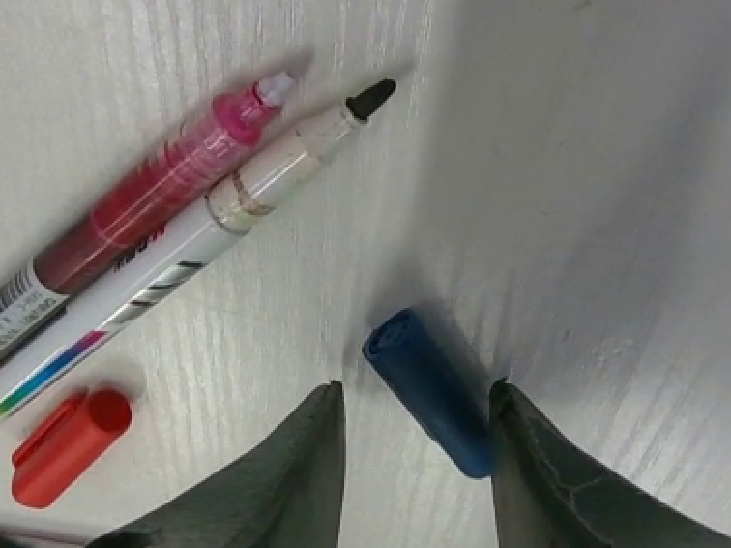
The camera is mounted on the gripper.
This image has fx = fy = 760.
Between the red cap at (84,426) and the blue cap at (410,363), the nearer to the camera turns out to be the blue cap.
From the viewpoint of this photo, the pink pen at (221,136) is 112mm away.
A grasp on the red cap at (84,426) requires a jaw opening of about 14mm.
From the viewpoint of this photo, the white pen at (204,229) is 122mm away.
